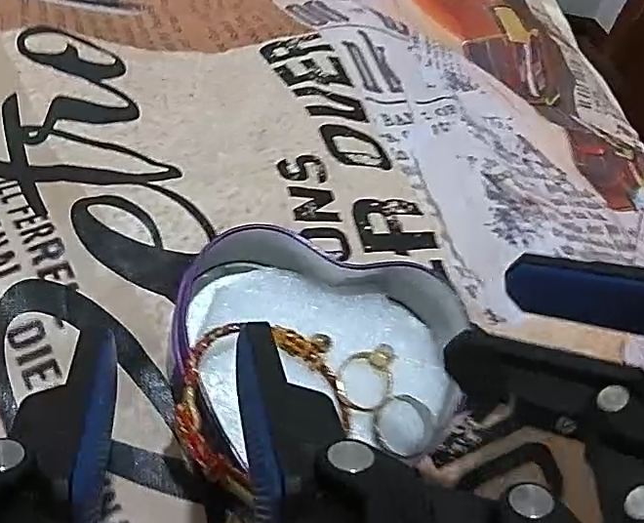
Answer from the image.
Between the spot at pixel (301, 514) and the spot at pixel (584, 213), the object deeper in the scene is the spot at pixel (584, 213).
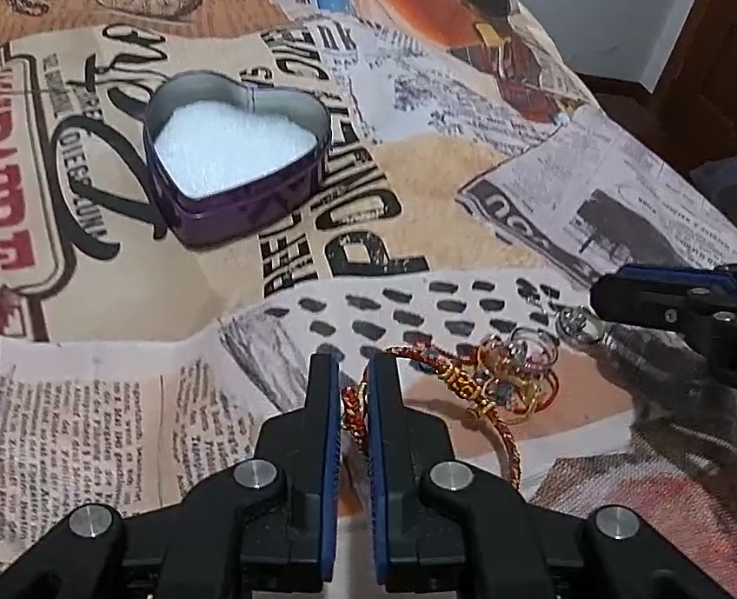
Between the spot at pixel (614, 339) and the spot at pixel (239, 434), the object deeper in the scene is the spot at pixel (614, 339).
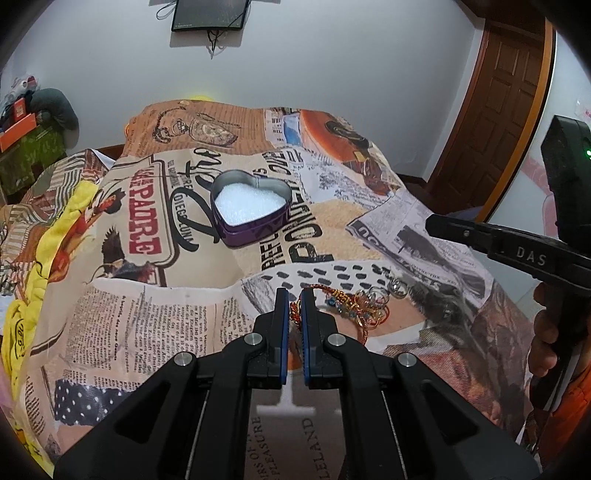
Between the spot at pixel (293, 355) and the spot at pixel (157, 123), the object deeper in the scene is the spot at pixel (157, 123).
